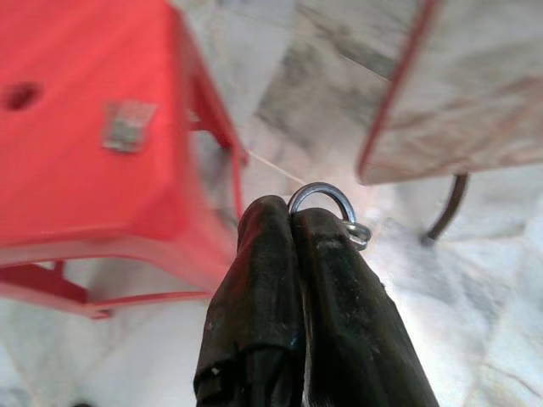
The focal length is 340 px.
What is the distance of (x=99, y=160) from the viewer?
274mm

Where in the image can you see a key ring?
[327, 198]

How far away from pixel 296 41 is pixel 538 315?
0.809 metres

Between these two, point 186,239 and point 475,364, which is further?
point 475,364

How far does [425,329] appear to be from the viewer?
64.7 cm

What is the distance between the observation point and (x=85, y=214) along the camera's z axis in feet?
0.856

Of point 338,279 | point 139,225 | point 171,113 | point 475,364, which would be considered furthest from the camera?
point 475,364

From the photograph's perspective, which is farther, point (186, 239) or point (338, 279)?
point (186, 239)

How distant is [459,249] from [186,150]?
618 millimetres

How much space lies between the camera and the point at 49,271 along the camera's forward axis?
50.7 cm

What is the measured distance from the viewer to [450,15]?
217 mm

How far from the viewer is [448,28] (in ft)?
0.742

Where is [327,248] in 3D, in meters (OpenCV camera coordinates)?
(0.011, 0.010, 0.068)

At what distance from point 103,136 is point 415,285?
0.620 metres

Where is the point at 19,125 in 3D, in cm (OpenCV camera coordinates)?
(-21.3, -6.3, 28.8)

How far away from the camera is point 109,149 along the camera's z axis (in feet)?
0.910

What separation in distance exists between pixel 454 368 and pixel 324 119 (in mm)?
578

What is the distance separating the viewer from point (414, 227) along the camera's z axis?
711mm
